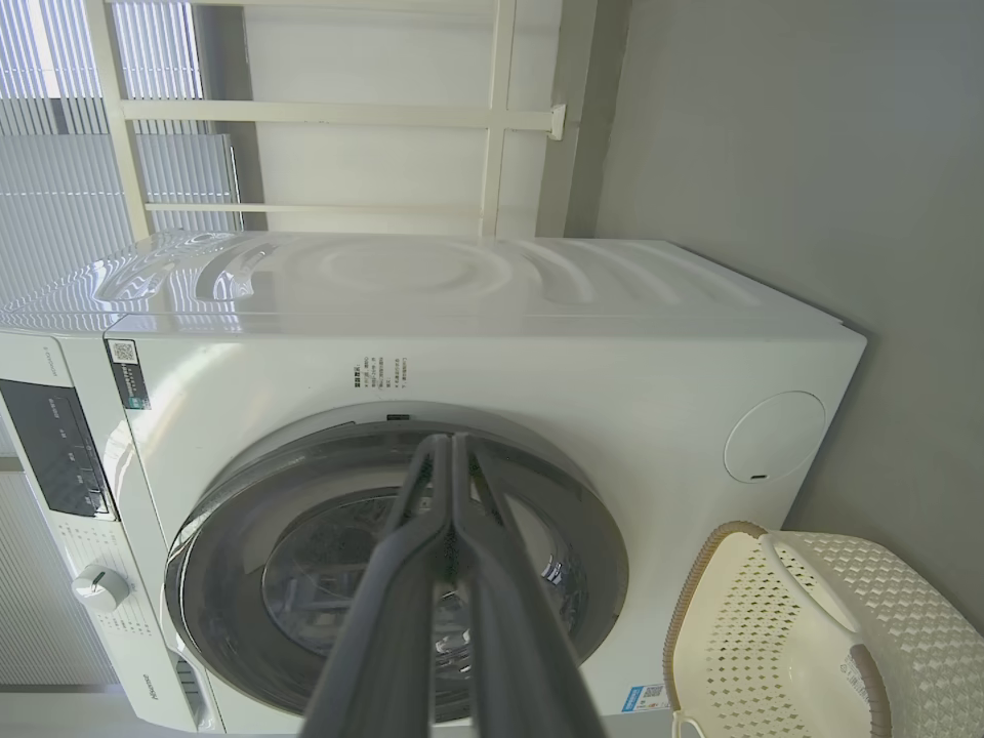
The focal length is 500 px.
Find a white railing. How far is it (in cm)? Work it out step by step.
Pixel: (497, 119)
Endpoints: (107, 120), (562, 113)
Span in pixels = sqrt((562 - 107)^2 + (120 - 113)^2) = 455 px
Physical span: about 85.1 cm
Depth = focal length * physical span / span in pixels = 500 * 85.1 / 455 = 93.5 cm
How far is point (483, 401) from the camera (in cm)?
42.7
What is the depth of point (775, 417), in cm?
45.3
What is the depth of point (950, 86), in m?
0.372
